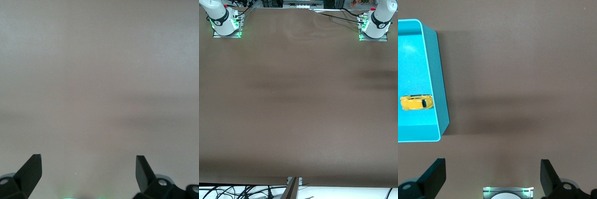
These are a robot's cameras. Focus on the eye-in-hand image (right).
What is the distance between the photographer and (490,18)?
0.459 metres

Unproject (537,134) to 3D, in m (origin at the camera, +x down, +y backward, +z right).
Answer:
(0.123, -0.551, 0.138)

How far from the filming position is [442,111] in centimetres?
49.1

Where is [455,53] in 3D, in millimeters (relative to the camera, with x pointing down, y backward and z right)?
(-139, -492, -127)

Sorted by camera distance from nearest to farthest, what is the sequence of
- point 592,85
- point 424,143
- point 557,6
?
1. point 557,6
2. point 592,85
3. point 424,143

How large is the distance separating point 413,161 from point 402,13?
501mm

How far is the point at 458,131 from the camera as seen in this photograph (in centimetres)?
56.7

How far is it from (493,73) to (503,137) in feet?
0.745

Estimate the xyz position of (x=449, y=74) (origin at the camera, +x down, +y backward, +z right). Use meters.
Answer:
(-0.077, -0.512, -0.151)

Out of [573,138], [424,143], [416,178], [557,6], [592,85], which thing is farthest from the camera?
[416,178]

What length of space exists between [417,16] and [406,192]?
50.6 centimetres

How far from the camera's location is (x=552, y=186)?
110 millimetres

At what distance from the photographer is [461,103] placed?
1.758 feet

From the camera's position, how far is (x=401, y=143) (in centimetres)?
59.5

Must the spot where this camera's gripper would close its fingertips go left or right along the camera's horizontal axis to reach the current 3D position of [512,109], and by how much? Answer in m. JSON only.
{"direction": "right", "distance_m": 0.055}

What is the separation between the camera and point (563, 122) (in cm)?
53.3

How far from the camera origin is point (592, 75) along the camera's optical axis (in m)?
0.483

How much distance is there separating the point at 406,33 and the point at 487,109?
33.2 cm

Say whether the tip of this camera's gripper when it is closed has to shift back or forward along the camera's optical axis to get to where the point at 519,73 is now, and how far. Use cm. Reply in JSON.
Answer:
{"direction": "forward", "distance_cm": 33.2}

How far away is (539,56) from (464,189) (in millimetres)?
573

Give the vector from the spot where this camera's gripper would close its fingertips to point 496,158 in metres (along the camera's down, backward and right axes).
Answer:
(0.155, -0.425, 0.001)

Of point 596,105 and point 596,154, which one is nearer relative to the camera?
point 596,105

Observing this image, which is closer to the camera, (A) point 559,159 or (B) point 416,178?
(A) point 559,159

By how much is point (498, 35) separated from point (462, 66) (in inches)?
5.68

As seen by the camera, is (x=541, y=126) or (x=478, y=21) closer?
(x=478, y=21)

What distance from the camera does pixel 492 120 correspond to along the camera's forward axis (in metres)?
0.547

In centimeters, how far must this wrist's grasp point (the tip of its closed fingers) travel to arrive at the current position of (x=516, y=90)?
36.6
